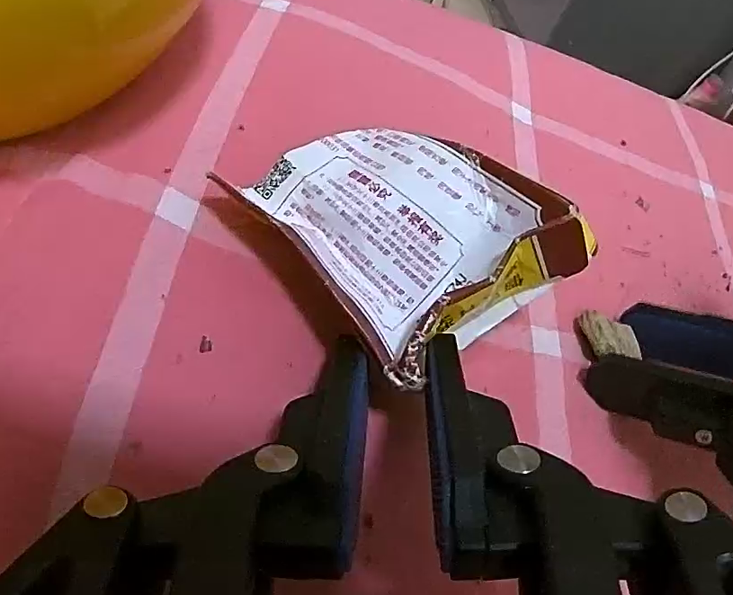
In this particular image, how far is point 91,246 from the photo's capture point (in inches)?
4.43

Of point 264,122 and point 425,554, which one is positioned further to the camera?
point 264,122

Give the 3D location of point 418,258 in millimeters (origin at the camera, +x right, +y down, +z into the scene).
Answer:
(11, -8, 115)

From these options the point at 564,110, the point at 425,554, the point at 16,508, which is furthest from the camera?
the point at 564,110

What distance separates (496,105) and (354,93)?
0.064 metres

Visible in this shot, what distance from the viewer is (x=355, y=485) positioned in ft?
0.276

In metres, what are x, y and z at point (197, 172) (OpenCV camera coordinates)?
(-0.043, -0.031, 0.134)

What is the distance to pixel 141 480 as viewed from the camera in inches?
3.74

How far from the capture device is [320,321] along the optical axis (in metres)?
0.128

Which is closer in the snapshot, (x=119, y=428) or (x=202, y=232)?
(x=119, y=428)

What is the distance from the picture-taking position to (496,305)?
123 mm

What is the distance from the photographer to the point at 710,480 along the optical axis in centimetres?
14.0

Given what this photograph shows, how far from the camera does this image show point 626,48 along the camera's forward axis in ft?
3.273

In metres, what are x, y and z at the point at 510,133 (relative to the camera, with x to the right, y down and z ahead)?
(0.054, -0.061, 0.197)

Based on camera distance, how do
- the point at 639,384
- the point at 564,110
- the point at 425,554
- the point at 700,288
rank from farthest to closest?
1. the point at 564,110
2. the point at 700,288
3. the point at 639,384
4. the point at 425,554

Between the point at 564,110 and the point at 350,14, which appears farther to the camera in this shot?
the point at 564,110

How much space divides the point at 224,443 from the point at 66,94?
86 mm

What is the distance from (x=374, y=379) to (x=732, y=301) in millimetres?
160

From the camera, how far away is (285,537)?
0.235ft

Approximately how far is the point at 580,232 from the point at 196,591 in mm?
99

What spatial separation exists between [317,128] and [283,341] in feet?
0.226

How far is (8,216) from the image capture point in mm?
106

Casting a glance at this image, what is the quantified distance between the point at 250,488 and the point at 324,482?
0.037 ft
